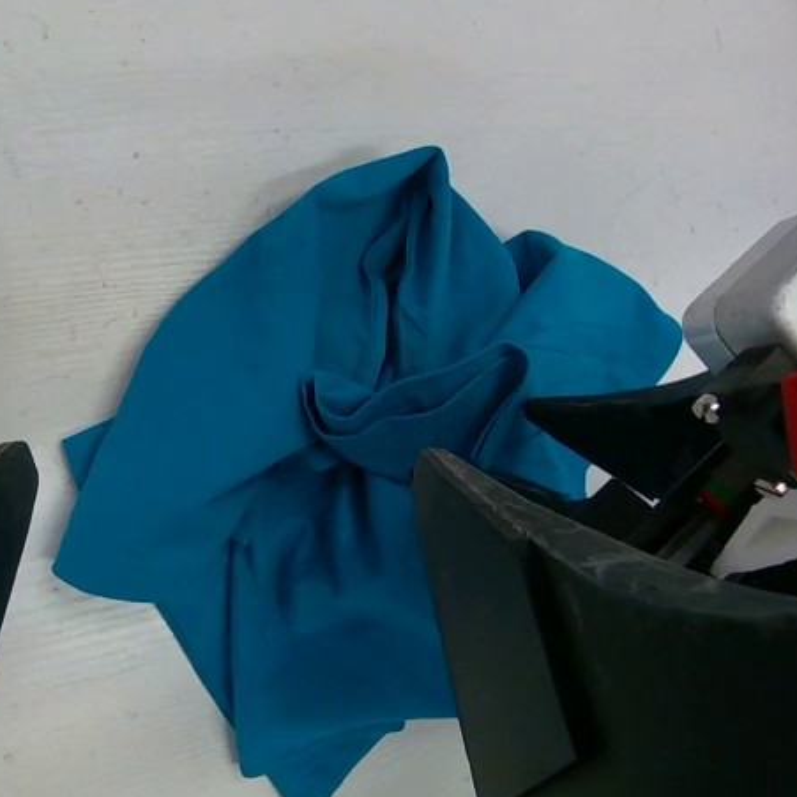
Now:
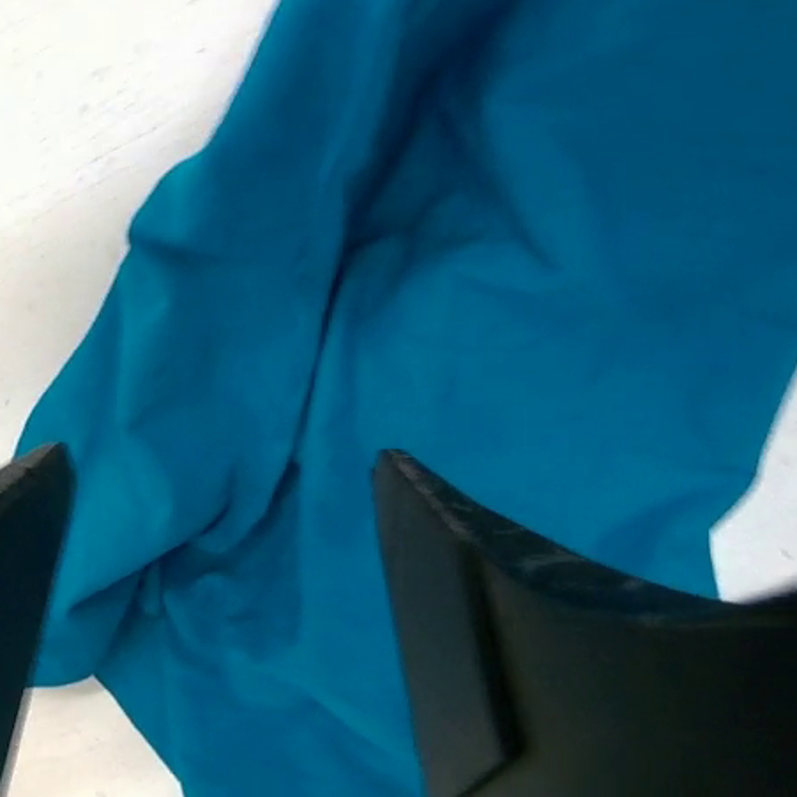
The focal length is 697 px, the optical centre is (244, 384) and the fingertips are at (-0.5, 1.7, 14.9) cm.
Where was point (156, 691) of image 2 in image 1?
[220, 617]
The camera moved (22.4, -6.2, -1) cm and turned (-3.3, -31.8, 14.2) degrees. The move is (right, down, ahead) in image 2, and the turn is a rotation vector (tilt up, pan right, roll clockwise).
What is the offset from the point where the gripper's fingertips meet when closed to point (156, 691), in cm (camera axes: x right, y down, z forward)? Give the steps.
Same point in image 1: (220, 617)
Lens distortion: small
Without the rotation = (220, 617) rotated by (3.3, 31.8, -14.2) degrees = (703, 554)
Shift in x = 703 - 156 = 547 px
Pixels from centre = 703 - 244 = 459 px
Depth = (focal length * move right - pixels from centre * move ahead) / shift = (697 * 22.4 - 459 * (-1)) / 547 = (15612.8 - (-459)) / 547 = 16071.8 / 547 = 29.4 cm
Right of the camera: about -3.8 cm
Down from the camera: about 13.1 cm
From the fingertips = (right, down, depth) - fingertips = (-3.8, 13.1, 29.4) - (-0.5, 1.7, 14.9) = (-3.3, 11.4, 14.5) cm
Between the fingers? no
